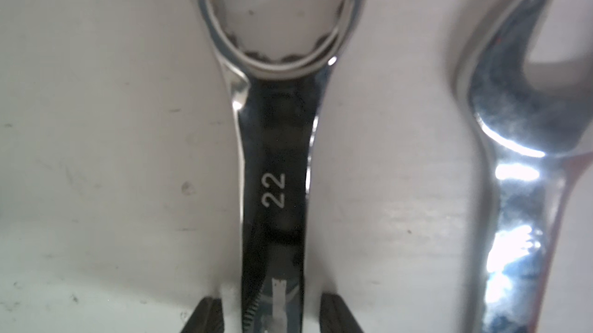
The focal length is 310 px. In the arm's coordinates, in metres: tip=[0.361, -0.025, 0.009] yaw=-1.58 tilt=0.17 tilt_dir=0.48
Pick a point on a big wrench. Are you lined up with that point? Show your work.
Big wrench: pixel (543, 134)
Where the gripper would land: (273, 311)
Offset right in the picture ~ 0.060 m
Offset up in the picture ~ 0.056 m
Picture right, in the arm's axes = (cos(yaw), sin(yaw)) = (cos(-1.58), sin(-1.58)) = (-0.009, -1.000)
Picture up, in the arm's axes = (-sin(yaw), cos(yaw)) = (1.000, -0.009)
Move = offset right * picture right + offset up * picture up = 0.060 * (-0.009, -1.000) + 0.056 * (1.000, -0.009) = (0.055, -0.061) m
Goal = tip + move = (0.361, -0.025) + (0.055, -0.061) = (0.416, -0.086) m
Distance to move = sqrt(0.055**2 + (-0.061)**2) = 0.082 m
Lined up (within 0.02 m)? 0.082 >= 0.02, so no
